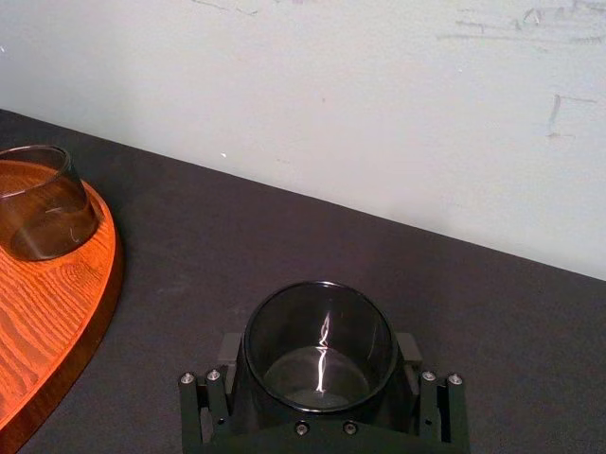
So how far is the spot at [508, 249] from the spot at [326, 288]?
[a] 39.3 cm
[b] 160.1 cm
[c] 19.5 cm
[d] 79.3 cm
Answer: c
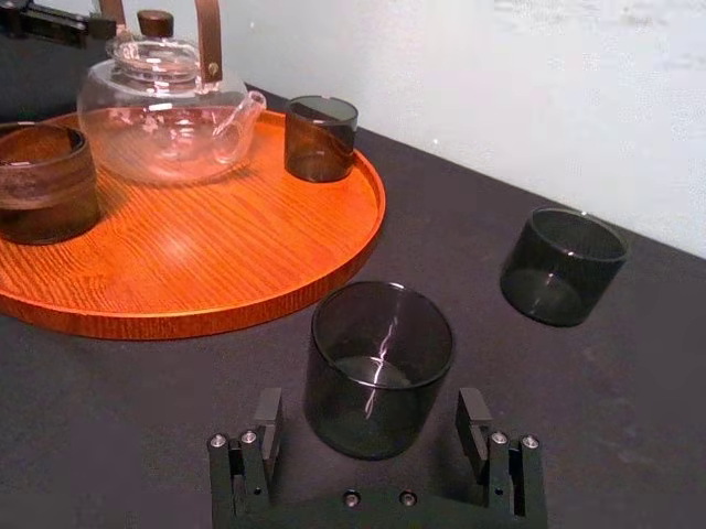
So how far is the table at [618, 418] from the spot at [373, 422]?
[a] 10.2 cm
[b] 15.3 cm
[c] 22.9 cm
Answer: b
